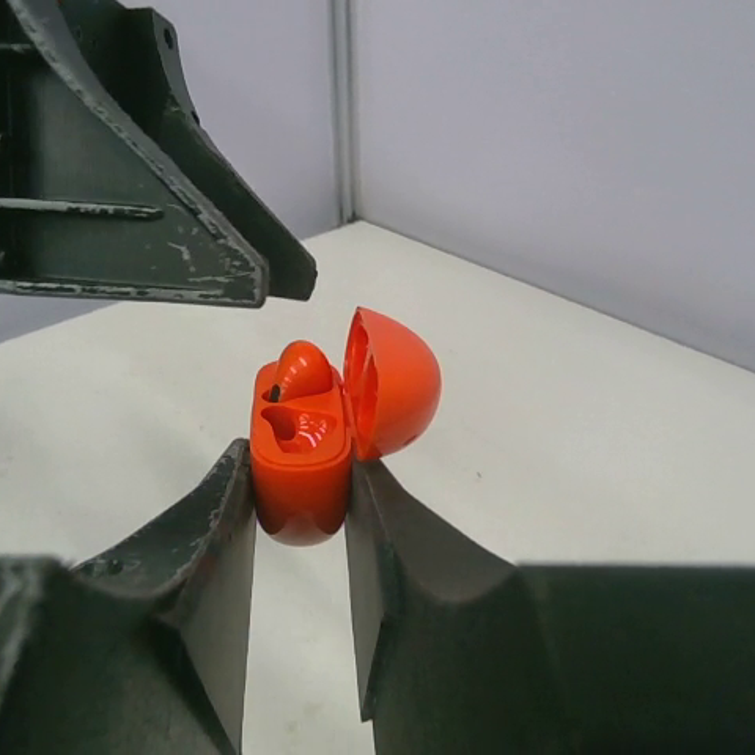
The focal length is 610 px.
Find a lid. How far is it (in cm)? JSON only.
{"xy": [392, 368], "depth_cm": 11.8}
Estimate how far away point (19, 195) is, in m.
0.171
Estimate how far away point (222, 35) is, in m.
0.766
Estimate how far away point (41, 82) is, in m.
0.163
